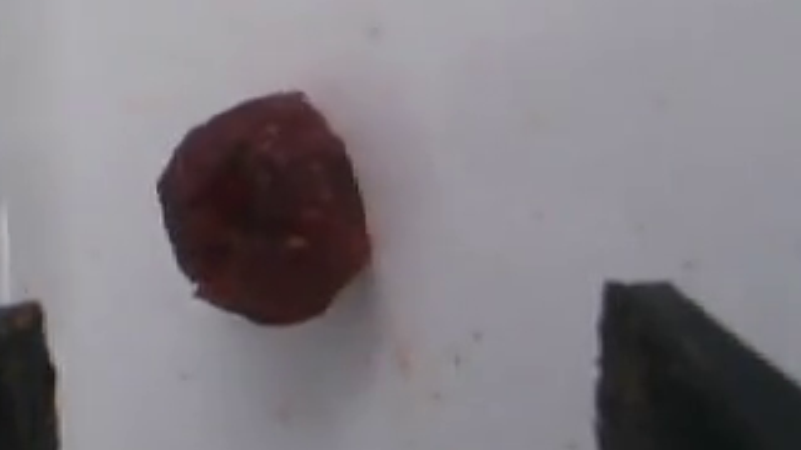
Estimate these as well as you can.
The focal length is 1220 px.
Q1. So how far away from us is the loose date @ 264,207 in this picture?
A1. 15.6cm

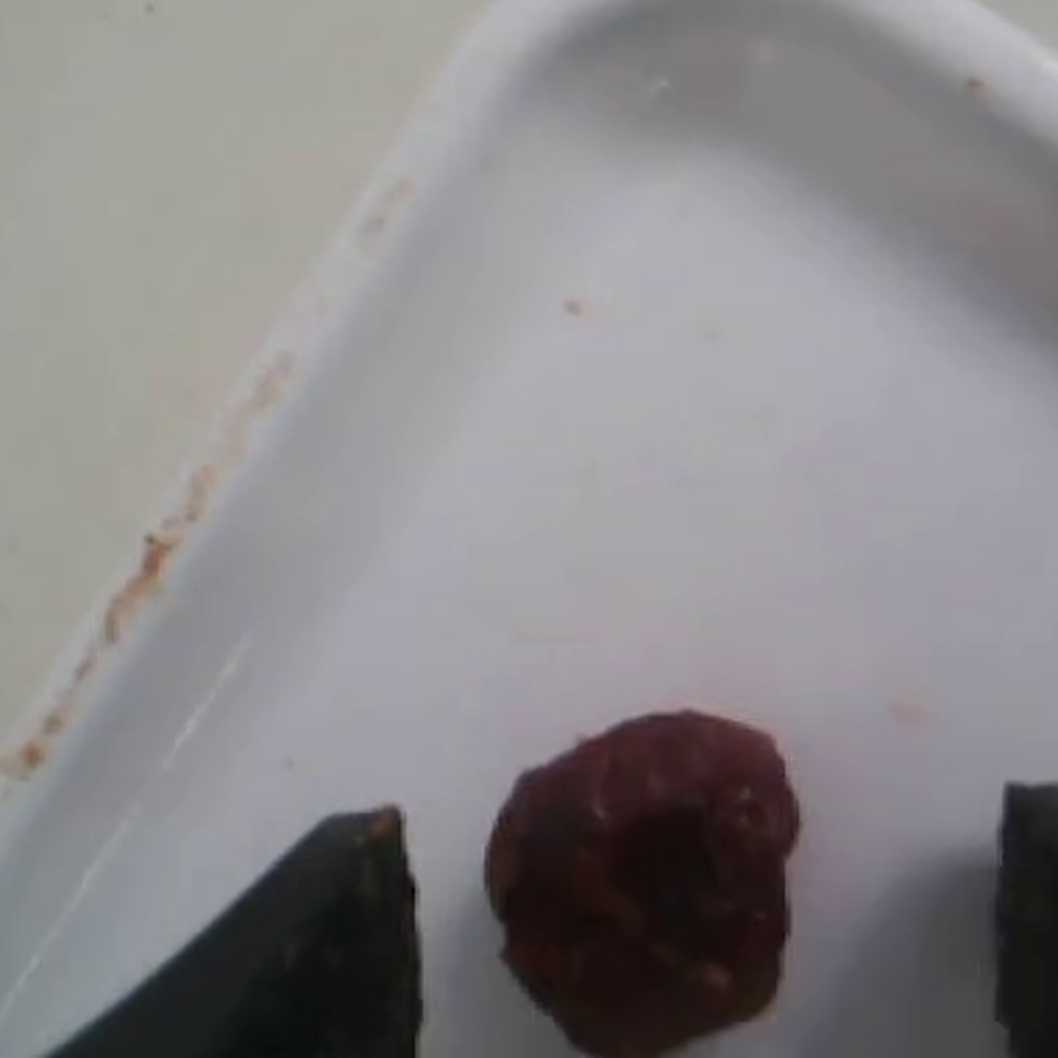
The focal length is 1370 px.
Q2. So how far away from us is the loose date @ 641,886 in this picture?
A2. 11.6cm

